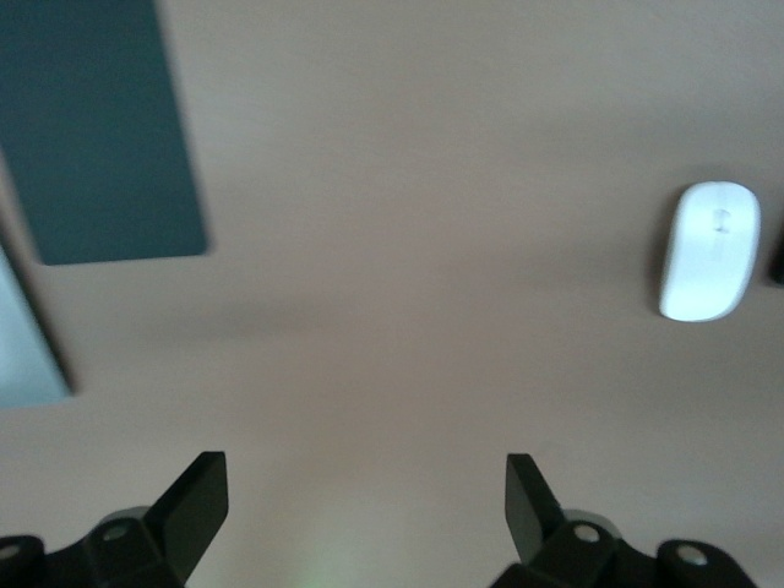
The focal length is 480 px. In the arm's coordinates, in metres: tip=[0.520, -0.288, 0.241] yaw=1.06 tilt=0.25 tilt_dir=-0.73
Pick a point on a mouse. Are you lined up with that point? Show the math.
Mouse: at (709, 251)
Going straight down, the gripper lands at: (399, 274)
Error right in the picture ≈ 0.231 m
Error up in the picture ≈ 0.027 m
Picture right, in the arm's axes = (cos(yaw), sin(yaw)) = (cos(1.06), sin(1.06)) = (0.489, 0.872)
Picture up, in the arm's axes = (-sin(yaw), cos(yaw)) = (-0.872, 0.489)
Move = error right × picture right + error up × picture up = 0.231 × (0.489, 0.872) + 0.027 × (-0.872, 0.489) = (0.089, 0.215) m
Target = tip + move = (0.520, -0.288) + (0.089, 0.215) = (0.609, -0.073) m
Distance to move = √(0.089² + 0.215²) = 0.233 m
Lined up (within 0.02 m)? 0.233 ≥ 0.02, so no
